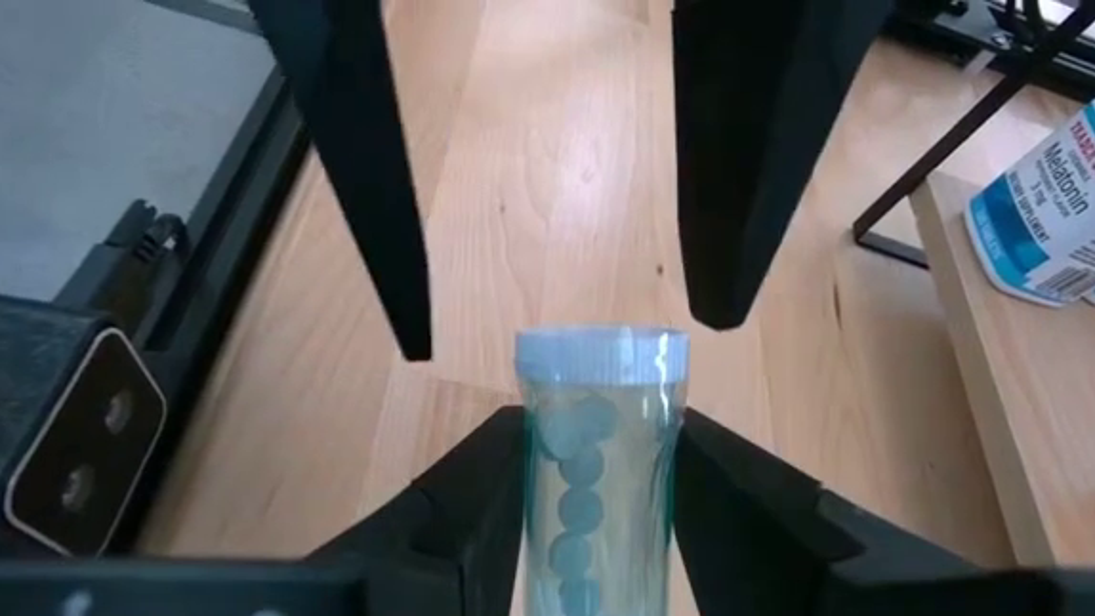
Operator: The white cap at (586, 355), length end to end?
Robot: 0.025 m.
Operator: For the white cap at (586, 355) and the bottle at (1057, 218), whose distance to the camera is larger?
Robot: The bottle.
